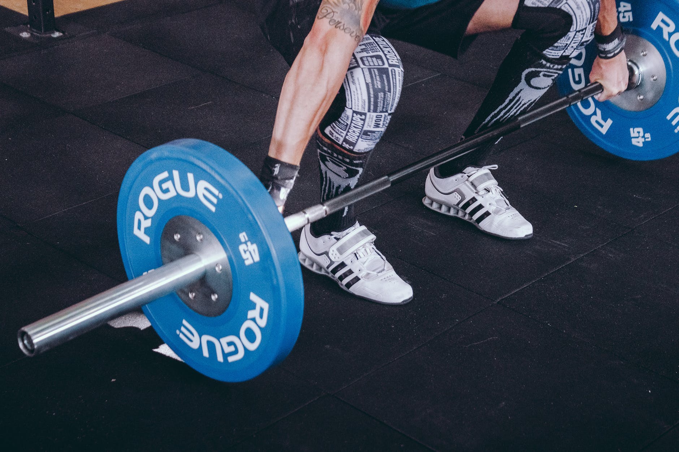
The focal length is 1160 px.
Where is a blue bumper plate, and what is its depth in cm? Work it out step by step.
Location: (242, 243)
Endpoints: (164, 145), (264, 369)
Apparent size = √((264 - 164)² + (369 - 145)²) = 245 px
Actual size ≈ 39.1 cm
Distance from the camera = focal length × actual size / apparent size = 1160 × 39.1 / 245 = 185.1 cm
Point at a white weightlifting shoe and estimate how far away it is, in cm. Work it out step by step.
Location: (354, 264)
Endpoints: (301, 233), (411, 297)
Apparent size = √((411 - 301)² + (297 - 233)²) = 127 px
Actual size ≈ 25.0 cm
Distance from the camera = focal length × actual size / apparent size = 1160 × 25.0 / 127 = 228.3 cm
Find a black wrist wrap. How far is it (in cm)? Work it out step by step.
Location: (277, 178)
Endpoints: (272, 157), (282, 205)
Apparent size = √((282 - 272)² + (205 - 157)²) = 49 px
Actual size ≈ 8.2 cm
Distance from the camera = focal length × actual size / apparent size = 1160 × 8.2 / 49 = 194.1 cm
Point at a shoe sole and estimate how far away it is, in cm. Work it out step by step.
Location: (326, 273)
Endpoints: (297, 258), (403, 304)
Apparent size = √((403 - 297)² + (304 - 258)²) = 116 px
Actual size ≈ 23.3 cm
Distance from the camera = focal length × actual size / apparent size = 1160 × 23.3 / 116 = 233.0 cm
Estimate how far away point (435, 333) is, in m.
2.164
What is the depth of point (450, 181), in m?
2.515
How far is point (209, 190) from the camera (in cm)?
181.8
